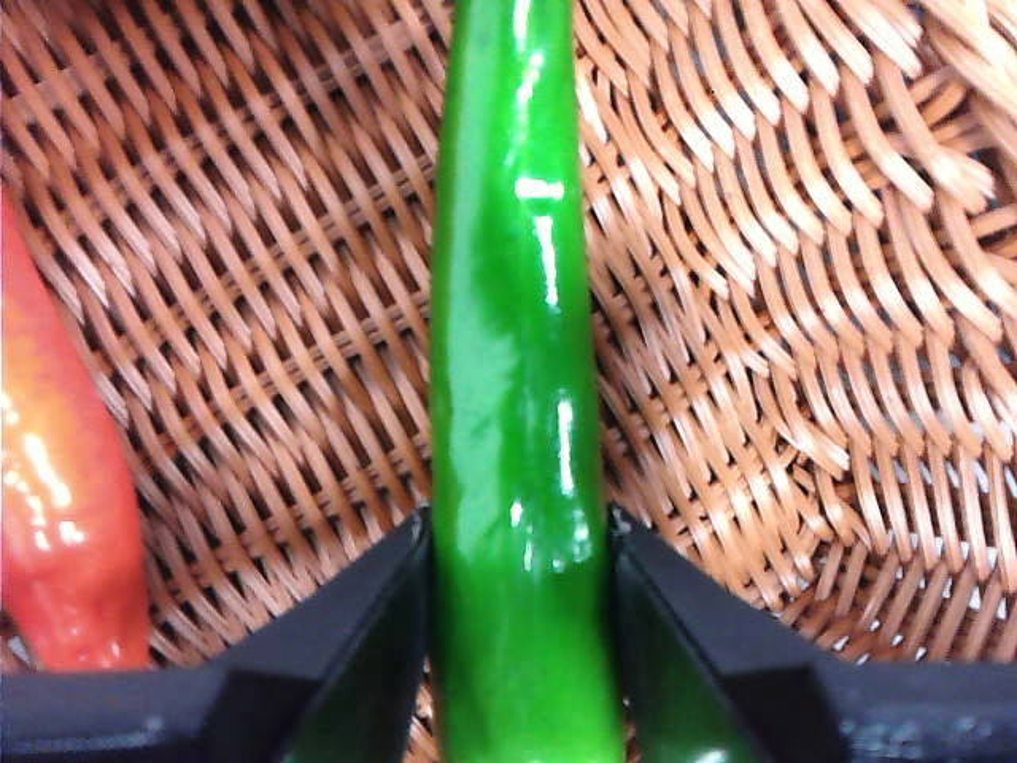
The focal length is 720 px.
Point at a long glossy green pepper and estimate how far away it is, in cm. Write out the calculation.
Pixel: (512, 399)
Opposite edges: (432, 385), (595, 379)
Size in the image = sqrt((595 - 432)^2 + (385 - 379)^2) = 163 px
Real size ≈ 2.5 cm
Depth = focal length * real size / size in the image = 720 * 2.5 / 163 = 11.0 cm
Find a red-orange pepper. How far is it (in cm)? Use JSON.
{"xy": [56, 509], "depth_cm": 11.2}
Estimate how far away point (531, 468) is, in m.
0.104
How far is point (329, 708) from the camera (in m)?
0.083
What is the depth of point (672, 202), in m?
0.139
